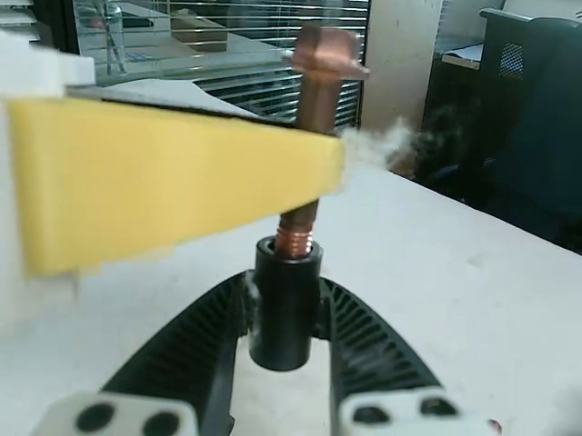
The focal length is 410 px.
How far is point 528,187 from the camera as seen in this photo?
450mm

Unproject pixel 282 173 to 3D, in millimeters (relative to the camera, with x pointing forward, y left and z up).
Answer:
(82, 4, 9)

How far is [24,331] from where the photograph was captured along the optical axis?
25.2 cm

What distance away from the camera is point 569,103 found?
41.3 cm

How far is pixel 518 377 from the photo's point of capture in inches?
10.48

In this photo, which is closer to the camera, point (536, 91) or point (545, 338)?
point (545, 338)

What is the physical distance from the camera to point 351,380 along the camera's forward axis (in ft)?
0.280

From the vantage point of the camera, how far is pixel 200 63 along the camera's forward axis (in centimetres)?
80.8

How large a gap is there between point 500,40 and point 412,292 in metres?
0.362

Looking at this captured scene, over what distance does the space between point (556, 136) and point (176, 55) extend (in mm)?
644

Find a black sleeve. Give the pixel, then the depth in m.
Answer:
[285,336], 0.123 m

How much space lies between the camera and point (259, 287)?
0.120 m

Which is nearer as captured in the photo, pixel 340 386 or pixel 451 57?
pixel 340 386

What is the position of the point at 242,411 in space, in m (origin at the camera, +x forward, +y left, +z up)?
(0.225, 0.031, -0.105)

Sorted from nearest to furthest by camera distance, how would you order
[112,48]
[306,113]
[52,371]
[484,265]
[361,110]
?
[306,113]
[52,371]
[484,265]
[112,48]
[361,110]

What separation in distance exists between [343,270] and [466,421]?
0.265 meters

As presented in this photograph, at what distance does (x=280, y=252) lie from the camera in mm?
118

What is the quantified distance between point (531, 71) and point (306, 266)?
450 mm
